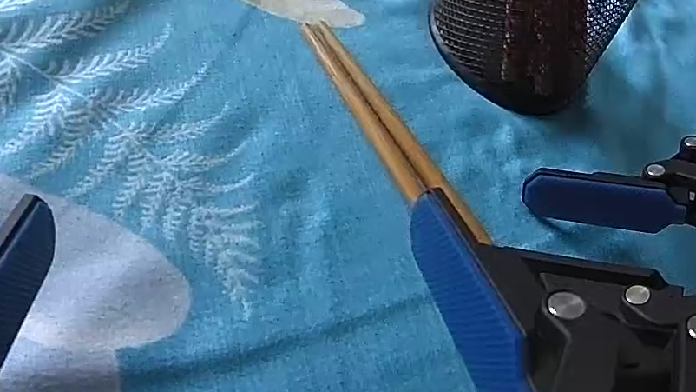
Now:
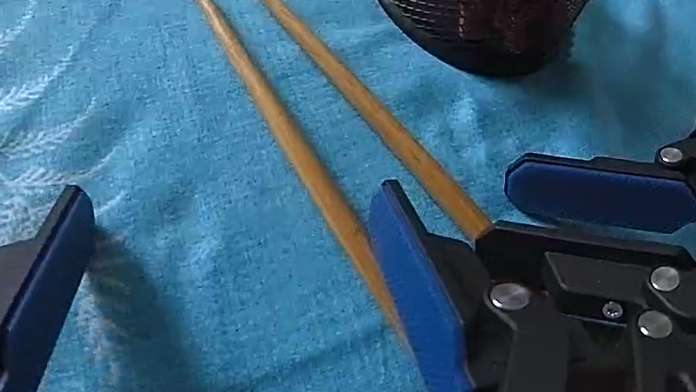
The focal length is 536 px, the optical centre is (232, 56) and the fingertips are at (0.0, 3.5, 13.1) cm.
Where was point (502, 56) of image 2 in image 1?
[533, 97]
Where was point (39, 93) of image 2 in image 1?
[180, 95]
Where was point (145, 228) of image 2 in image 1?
[271, 201]
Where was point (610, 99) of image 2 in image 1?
[618, 139]
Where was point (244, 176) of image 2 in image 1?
[344, 169]
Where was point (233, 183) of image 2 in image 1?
[336, 173]
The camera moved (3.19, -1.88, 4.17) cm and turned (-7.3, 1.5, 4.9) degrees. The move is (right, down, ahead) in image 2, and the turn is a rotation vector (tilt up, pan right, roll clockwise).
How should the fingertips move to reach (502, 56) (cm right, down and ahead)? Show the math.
Match in image 1: (533, 97)
Lens distortion: noticeable, but triangulation still works here
With the camera's turn undone = (533, 97) rotated by (7.3, -1.5, -4.9) degrees = (515, 4)
Parallax in y = 4 − 56 = -52 px
Pixels from centre = 4 − 56 = -52 px
Depth = (focal length × move down − pixels from centre × move ahead) ÷ parallax = (536 × (-1.88) − (-52) × 4.17) ÷ (-52) = (-1007.68 − (-216.84)) ÷ (-52) = -790.84 ÷ (-52) = 15.2 cm
Right of the camera ≈ 8.4 cm
Down from the camera ≈ 0.0 cm
Offset = (right, down, depth) − fingertips = (8.4, 0.0, 15.2) − (0.0, 3.5, 13.1) = (8.4, -3.5, 2.1) cm
If I closed now, would that point be between the fingertips? no
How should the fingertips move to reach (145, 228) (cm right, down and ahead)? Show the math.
Match in image 1: (271, 201)
Lens distortion: small
With the camera's turn undone = (271, 201) rotated by (7.3, -1.5, -4.9) degrees = (265, 127)
Parallax in x = 265 − 145 = 120 px
Pixels from centre = 265 − 232 = 33 px
Depth = (focal length × move right − pixels from centre × move ahead) ÷ parallax = (536 × 3.19 − 33 × 4.17) ÷ 120 = (1709.84 − 137.61) ÷ 120 = 1572.23 ÷ 120 = 13.1 cm
Right of the camera ≈ -2.2 cm
Down from the camera ≈ 4.4 cm
Offset = (right, down, depth) − fingertips = (-2.2, 4.4, 13.1) − (0.0, 3.5, 13.1) = (-2.2, 0.9, 0.0) cm
If I closed now, would that point be between the fingertips? maybe
